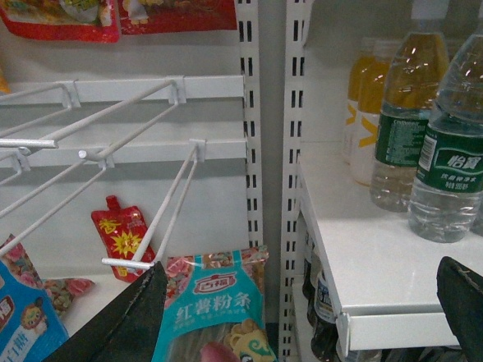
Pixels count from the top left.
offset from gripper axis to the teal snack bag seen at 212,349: Left by 0.088 meters, then down by 0.333 meters
